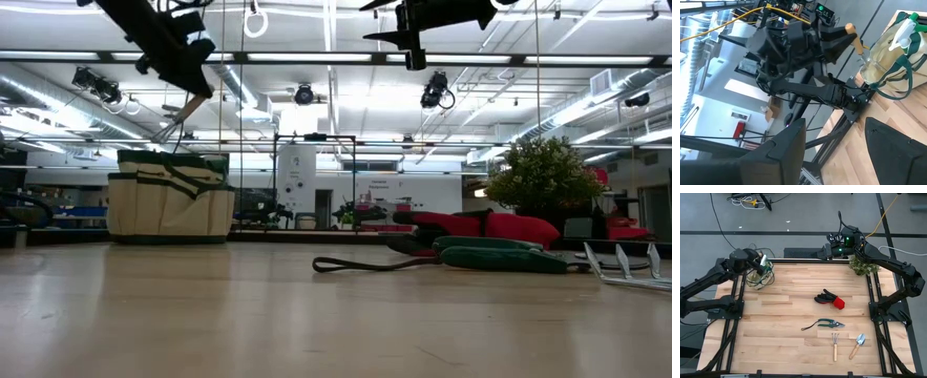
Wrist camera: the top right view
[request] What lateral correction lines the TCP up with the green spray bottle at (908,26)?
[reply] right 18.6 centimeters
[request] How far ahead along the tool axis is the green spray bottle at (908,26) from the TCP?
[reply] ~31.2 centimeters
